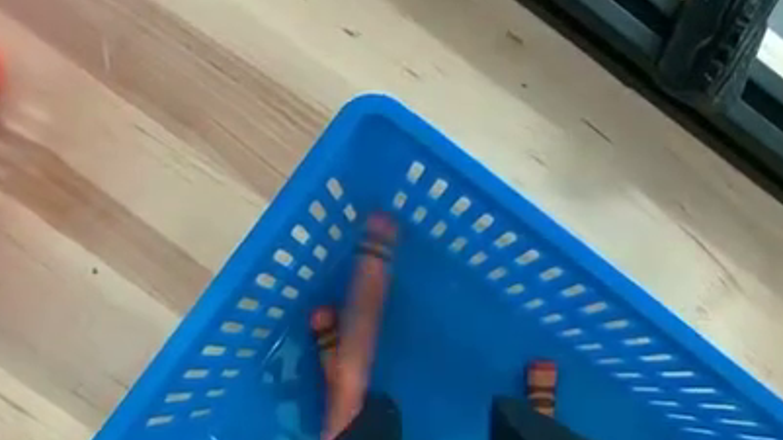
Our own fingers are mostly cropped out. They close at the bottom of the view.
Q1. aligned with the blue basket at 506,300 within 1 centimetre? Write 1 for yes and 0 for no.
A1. 0

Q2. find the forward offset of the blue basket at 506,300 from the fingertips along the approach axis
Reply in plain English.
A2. That'd be 8.6 centimetres.

